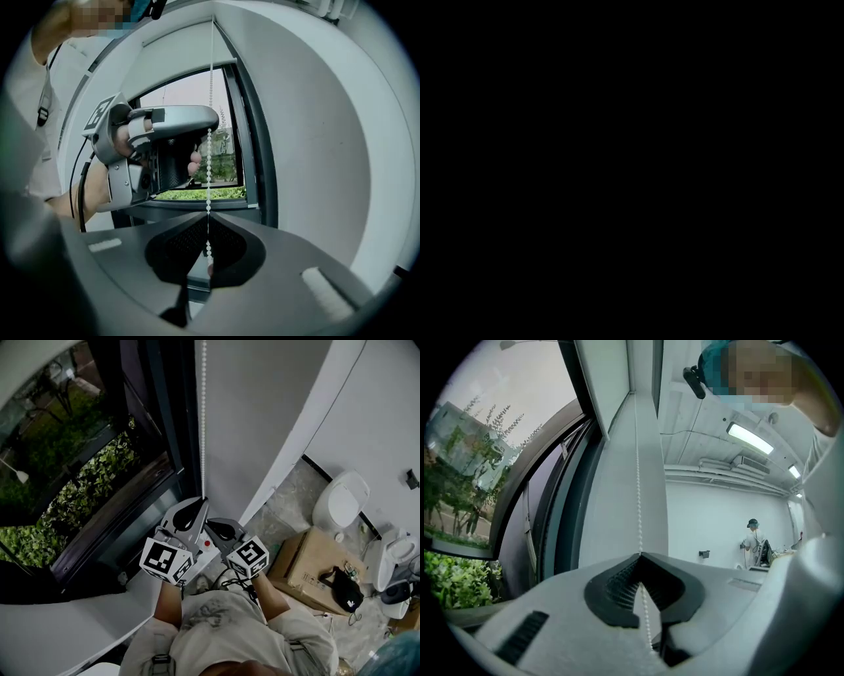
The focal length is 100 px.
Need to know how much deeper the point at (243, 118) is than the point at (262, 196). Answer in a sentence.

Depth difference is 4.5 cm.

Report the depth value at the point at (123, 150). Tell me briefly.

Estimated at 9.8 cm.

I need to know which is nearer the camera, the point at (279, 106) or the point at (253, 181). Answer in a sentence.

The nearer one is the point at (279, 106).

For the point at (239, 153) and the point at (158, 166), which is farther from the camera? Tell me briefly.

The point at (239, 153).

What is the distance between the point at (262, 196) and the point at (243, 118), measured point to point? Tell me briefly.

Roughly 26.0 cm in a straight line.

